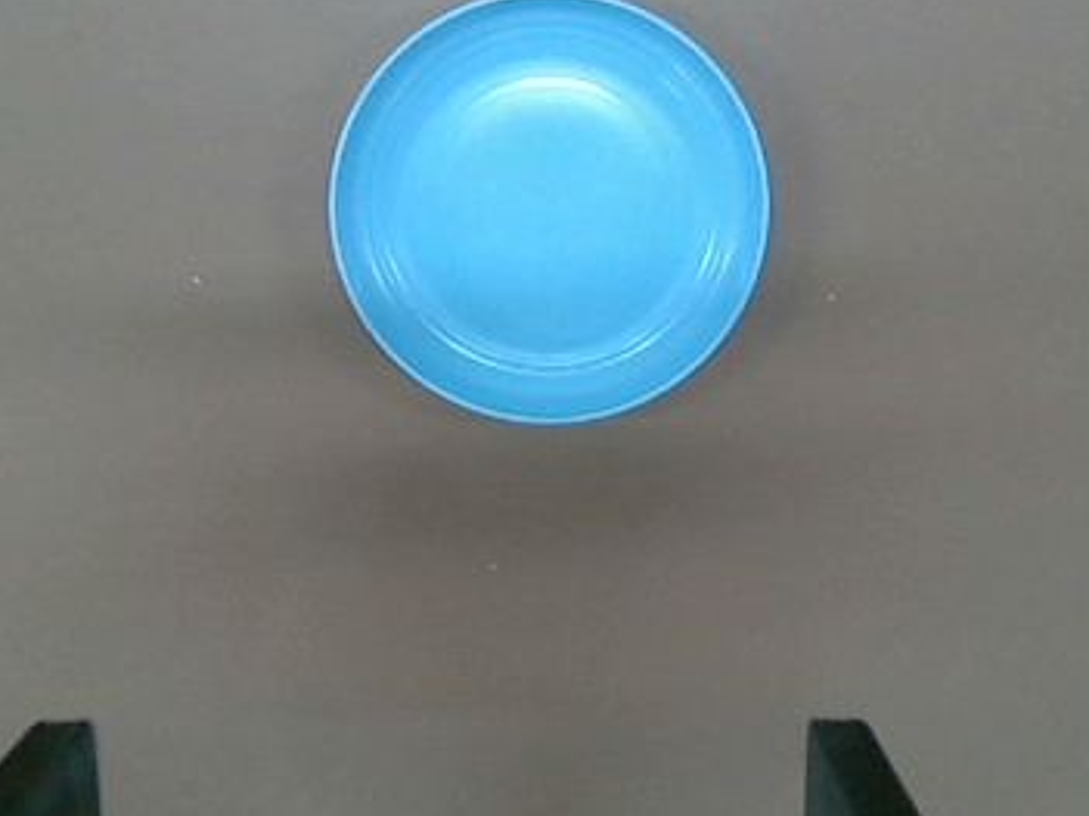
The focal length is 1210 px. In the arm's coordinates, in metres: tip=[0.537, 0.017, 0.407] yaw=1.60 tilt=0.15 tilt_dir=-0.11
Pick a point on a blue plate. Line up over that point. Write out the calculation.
Blue plate: pixel (550, 206)
Going straight down, the gripper lands at: (525, 221)
Offset right in the picture ≈ 0.012 m
Offset up in the picture ≈ 0.007 m
Picture right, in the arm's axes = (cos(yaw), sin(yaw)) = (cos(1.60), sin(1.60)) = (-0.029, 1.000)
Picture up, in the arm's axes = (-sin(yaw), cos(yaw)) = (-1.000, -0.029)
Move = offset right × picture right + offset up × picture up = 0.012 × (-0.029, 1.000) + 0.007 × (-1.000, -0.029) = (-0.007, 0.012) m
Goal = tip + move = (0.537, 0.017) + (-0.007, 0.012) = (0.530, 0.029) m
Distance to move = √((-0.007)² + 0.012²) = 0.014 m
Lined up before the move (within 0.02 m)? 0.014 < 0.02, so yes
